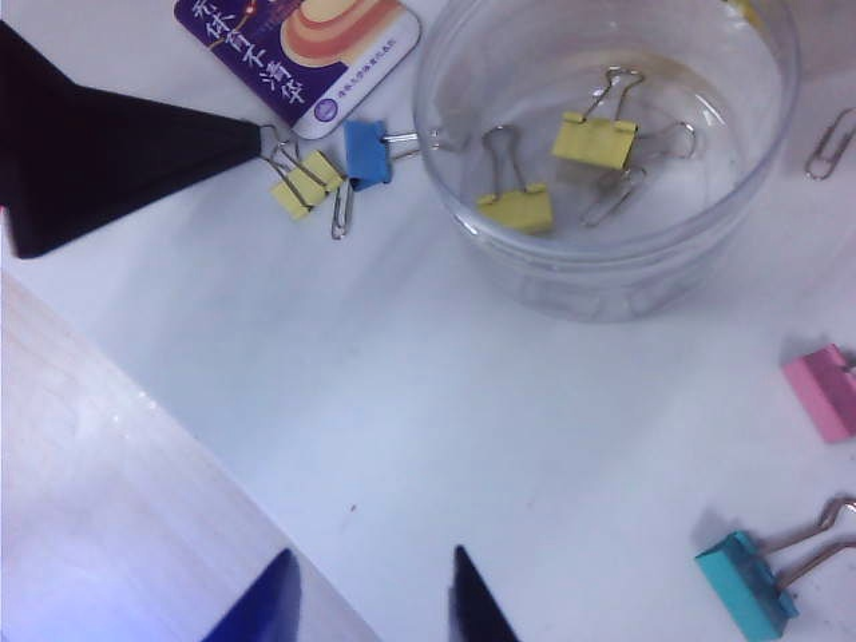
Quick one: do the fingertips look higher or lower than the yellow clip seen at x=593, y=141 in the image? lower
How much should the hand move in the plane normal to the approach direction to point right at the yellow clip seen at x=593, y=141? 60 millimetres right, then 24 millimetres up
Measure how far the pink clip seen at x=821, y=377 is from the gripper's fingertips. 149 millimetres
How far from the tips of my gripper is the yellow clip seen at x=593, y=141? 163 millimetres
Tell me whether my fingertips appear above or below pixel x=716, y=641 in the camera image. above
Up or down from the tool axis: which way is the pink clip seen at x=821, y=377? down
